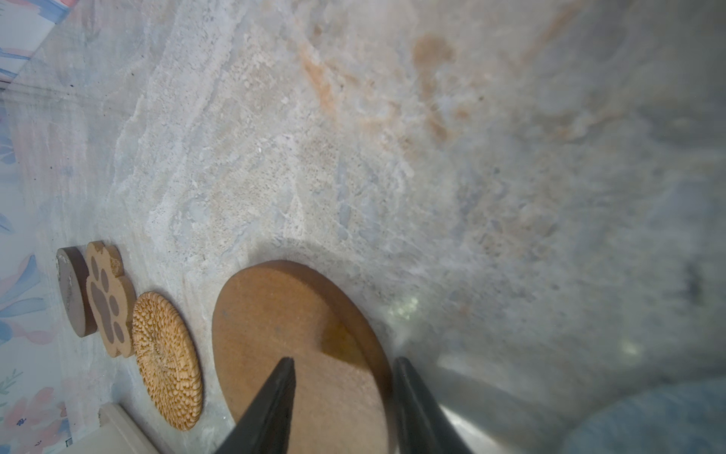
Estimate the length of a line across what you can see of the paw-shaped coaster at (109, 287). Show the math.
True size ≈ 11.3 cm
Opposite edges: (96, 241), (129, 356)
Apparent size = sqrt((129 - 96)^2 + (356 - 241)^2) = 120 px
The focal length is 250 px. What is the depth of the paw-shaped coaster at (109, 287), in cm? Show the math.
Depth = focal length * true size / apparent size = 250 * 11.3 / 120 = 23.5 cm
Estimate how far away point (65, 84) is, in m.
0.260
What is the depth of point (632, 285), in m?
0.060
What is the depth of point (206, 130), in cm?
14.2
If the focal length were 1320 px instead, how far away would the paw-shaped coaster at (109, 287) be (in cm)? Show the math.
Depth = focal length * true size / apparent size = 1320 * 11.3 / 120 = 124.3 cm
